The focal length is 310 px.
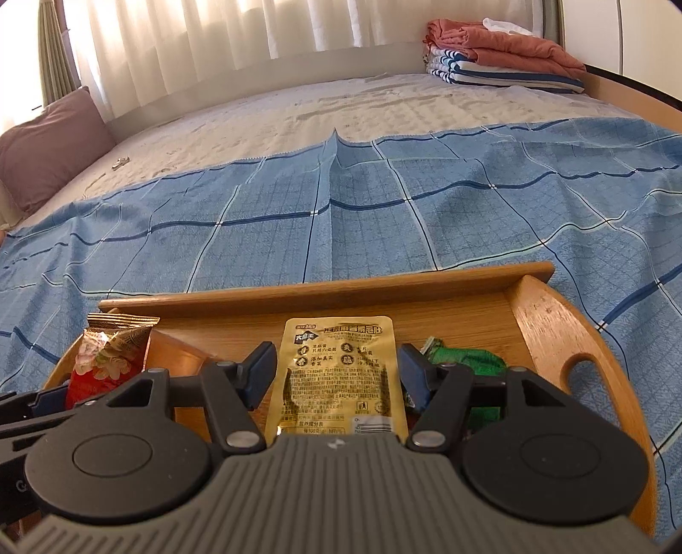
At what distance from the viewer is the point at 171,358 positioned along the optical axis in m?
0.157

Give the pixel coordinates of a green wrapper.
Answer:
[465, 359]

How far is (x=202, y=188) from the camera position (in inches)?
16.85

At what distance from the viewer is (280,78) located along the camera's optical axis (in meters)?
1.151

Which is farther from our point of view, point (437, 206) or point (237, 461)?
point (437, 206)

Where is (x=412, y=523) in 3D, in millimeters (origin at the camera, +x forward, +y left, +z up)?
(35, -11, -37)

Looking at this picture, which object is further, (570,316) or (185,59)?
(185,59)

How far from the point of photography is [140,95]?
1.099 meters

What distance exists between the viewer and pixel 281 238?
0.303m

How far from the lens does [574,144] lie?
383 millimetres

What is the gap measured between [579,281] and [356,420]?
0.204 meters

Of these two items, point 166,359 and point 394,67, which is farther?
point 394,67

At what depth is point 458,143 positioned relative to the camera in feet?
1.404

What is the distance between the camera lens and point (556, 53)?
702 mm

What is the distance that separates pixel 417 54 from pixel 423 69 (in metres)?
0.075

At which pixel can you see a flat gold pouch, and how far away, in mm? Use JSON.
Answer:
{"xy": [338, 375], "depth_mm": 135}

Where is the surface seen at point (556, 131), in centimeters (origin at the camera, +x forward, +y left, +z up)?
(43.5, -39.8, 25.5)

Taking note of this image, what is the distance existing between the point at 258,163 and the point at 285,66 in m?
0.944

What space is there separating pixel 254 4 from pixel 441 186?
1.233m

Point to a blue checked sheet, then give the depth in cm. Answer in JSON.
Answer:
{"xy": [383, 222], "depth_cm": 29.8}
